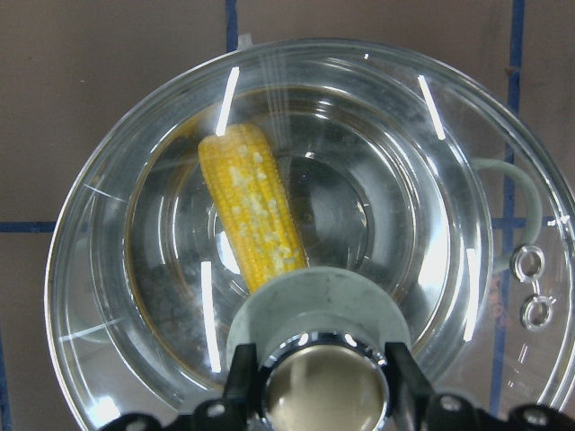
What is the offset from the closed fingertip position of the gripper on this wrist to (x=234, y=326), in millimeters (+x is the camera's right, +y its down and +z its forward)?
(-34, -15, 3)

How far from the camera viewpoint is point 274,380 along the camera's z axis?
133 mm

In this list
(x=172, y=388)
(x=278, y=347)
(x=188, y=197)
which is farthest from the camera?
(x=188, y=197)

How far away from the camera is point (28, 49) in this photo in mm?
361

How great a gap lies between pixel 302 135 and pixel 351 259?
0.344 feet

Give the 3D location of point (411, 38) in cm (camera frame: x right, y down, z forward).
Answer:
(10.0, -14.7, 34.9)

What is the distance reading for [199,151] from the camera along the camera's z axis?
0.915 feet

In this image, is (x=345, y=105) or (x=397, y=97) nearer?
(x=397, y=97)

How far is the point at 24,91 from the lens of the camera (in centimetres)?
36.6

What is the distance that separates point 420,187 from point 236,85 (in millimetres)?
133

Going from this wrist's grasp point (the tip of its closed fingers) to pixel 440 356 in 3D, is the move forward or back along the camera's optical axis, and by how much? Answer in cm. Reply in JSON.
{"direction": "forward", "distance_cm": 9.3}

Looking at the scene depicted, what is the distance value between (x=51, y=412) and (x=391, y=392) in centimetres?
40.3

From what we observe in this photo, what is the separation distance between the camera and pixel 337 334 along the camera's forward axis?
5.37 inches

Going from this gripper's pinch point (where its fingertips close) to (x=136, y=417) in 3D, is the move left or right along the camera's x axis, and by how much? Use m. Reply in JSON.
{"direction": "left", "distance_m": 0.050}

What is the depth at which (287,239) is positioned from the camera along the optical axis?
0.291 m

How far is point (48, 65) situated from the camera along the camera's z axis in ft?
1.190

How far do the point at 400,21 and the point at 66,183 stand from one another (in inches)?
12.82

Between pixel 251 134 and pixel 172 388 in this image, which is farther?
pixel 251 134

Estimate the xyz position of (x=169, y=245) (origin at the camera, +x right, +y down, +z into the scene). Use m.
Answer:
(-0.090, 0.024, 0.301)

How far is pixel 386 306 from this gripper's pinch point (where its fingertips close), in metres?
0.035

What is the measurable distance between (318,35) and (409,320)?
0.241 metres

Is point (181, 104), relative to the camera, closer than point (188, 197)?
Yes

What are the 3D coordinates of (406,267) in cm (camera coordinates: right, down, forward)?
(8.1, 3.9, 29.7)

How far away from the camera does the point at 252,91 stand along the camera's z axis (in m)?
0.238

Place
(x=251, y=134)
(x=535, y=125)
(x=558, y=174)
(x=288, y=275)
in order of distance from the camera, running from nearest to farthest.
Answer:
(x=288, y=275)
(x=558, y=174)
(x=251, y=134)
(x=535, y=125)

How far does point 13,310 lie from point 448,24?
1.557 ft

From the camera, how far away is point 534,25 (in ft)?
1.131
